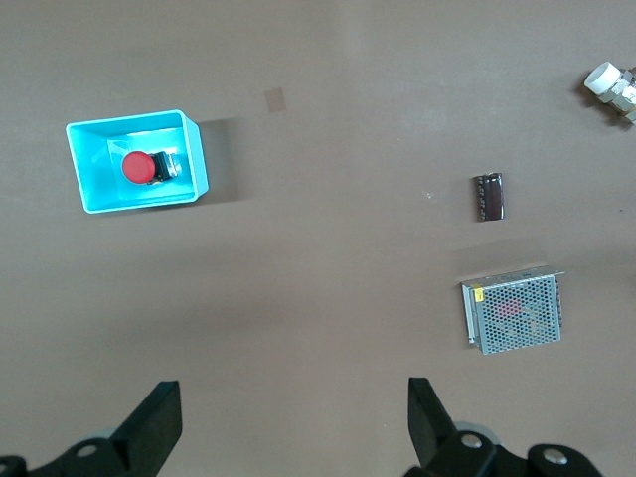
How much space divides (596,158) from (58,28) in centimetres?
73.9

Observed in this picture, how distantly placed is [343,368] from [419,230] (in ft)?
0.78

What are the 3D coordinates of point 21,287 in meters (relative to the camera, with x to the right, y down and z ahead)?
(-0.446, 0.067, 0.567)

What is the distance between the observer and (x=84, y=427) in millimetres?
611

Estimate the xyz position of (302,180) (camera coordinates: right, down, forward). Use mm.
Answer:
(-26, -86, 533)

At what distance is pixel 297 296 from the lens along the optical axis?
565mm

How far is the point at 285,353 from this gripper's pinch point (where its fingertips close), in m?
0.43

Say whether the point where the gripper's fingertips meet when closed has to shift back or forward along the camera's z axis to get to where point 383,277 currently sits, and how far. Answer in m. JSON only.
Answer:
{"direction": "forward", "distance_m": 0.394}

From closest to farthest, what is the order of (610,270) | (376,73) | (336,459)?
1. (376,73)
2. (610,270)
3. (336,459)

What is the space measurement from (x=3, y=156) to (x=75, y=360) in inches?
12.32

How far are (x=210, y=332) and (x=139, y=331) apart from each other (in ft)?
0.35

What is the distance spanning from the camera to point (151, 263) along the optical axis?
1.832 ft

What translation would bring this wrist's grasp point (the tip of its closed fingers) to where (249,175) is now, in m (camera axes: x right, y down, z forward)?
(-0.088, -0.155, 0.369)

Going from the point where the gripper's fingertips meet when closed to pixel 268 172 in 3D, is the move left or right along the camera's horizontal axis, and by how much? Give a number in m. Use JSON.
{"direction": "left", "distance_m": 0.062}

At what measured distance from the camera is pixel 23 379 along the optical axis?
59.6 centimetres

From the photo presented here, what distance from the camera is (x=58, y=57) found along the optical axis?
1.659ft

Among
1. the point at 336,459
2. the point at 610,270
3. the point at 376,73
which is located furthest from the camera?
the point at 336,459

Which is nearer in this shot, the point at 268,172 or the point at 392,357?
the point at 268,172

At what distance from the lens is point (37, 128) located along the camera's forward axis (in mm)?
524

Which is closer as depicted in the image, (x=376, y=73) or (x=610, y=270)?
(x=376, y=73)

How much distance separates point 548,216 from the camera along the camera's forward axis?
21.19 inches

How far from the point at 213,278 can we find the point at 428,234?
31.7 cm

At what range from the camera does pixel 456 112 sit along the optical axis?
513mm

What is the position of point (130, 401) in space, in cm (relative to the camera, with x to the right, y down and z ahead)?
(-29.9, 25.0, 60.0)

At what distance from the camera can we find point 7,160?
1.745ft

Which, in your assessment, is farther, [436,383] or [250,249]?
[436,383]

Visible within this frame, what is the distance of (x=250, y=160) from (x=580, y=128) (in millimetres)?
449
